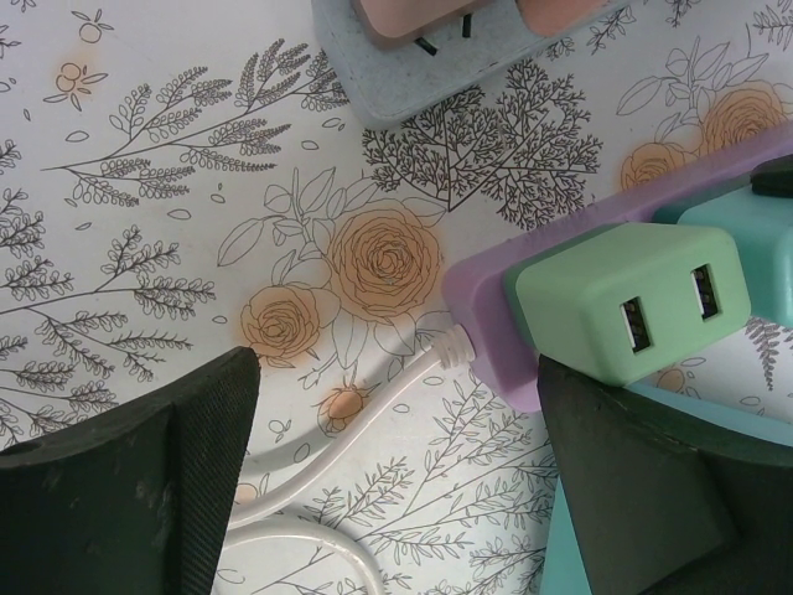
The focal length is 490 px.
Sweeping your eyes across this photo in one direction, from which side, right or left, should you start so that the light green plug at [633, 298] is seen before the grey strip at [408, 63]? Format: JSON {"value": "right"}
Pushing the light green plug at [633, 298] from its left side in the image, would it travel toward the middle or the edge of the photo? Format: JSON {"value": "the edge"}
